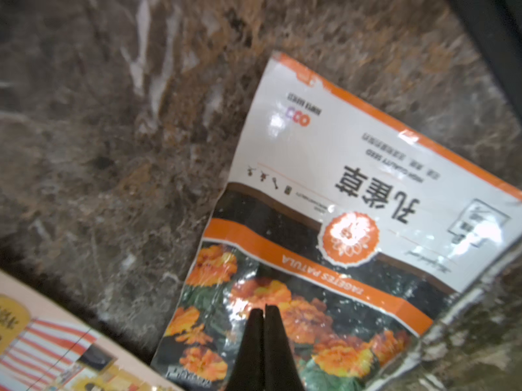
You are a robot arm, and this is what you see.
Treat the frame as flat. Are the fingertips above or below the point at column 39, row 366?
The fingertips appear above the point at column 39, row 366 in the frame.
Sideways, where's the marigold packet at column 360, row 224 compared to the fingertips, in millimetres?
About 38 mm right, I think.
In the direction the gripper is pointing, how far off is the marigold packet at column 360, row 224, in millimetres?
13 mm or so.
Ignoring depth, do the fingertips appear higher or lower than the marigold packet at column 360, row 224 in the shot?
The fingertips are lower in the shot.
